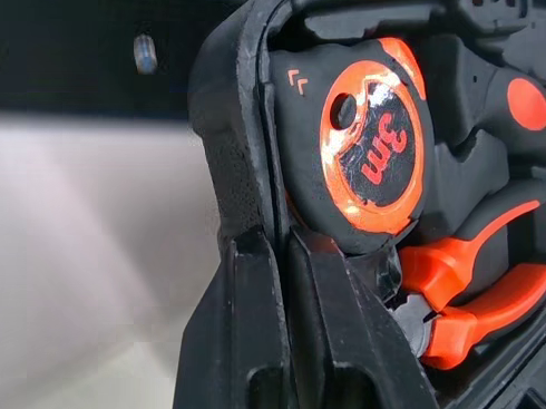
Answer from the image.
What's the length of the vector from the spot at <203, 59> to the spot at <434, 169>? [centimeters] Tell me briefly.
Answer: The estimated distance from the spot at <434, 169> to the spot at <203, 59> is 7.3 centimeters.
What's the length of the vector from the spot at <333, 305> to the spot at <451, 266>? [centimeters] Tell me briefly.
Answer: The estimated distance from the spot at <451, 266> to the spot at <333, 305> is 8.0 centimeters.
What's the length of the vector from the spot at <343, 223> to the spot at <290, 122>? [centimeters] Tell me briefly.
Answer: The estimated distance from the spot at <290, 122> to the spot at <343, 223> is 2.7 centimeters.
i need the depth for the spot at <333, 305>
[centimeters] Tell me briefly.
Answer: The depth of the spot at <333, 305> is 6.8 centimeters.
